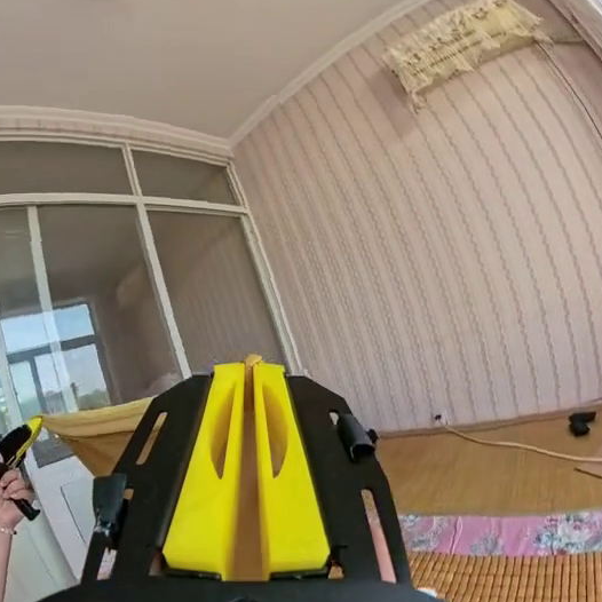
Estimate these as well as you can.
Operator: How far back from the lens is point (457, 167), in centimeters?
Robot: Looks like 144.2 centimeters.
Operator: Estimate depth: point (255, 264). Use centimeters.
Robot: It's about 219.2 centimeters away.
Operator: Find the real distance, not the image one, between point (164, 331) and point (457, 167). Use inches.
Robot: 68.1 inches
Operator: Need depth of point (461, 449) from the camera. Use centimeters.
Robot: Somewhere near 117.1 centimeters.
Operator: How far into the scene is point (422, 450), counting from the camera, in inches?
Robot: Approximately 50.1 inches.
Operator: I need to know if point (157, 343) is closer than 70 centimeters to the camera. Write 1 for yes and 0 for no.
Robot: 0
